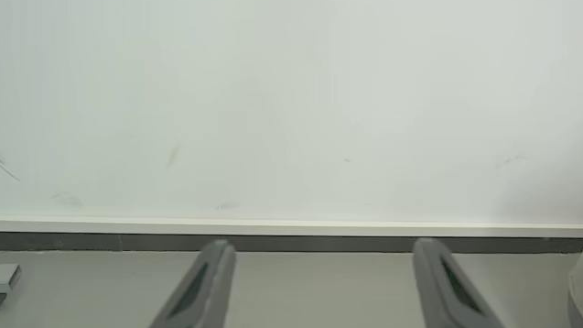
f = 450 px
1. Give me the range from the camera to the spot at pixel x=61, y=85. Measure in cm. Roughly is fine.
The depth is 67 cm.
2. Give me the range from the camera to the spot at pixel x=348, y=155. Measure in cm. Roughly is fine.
Roughly 75 cm.
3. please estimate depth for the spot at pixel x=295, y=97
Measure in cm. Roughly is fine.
Roughly 70 cm.
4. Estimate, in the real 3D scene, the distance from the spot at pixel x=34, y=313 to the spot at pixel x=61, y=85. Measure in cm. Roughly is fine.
Close to 35 cm.
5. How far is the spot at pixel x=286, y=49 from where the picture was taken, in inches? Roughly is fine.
Somewhere near 26 in.
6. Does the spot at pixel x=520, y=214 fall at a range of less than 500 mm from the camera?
nope
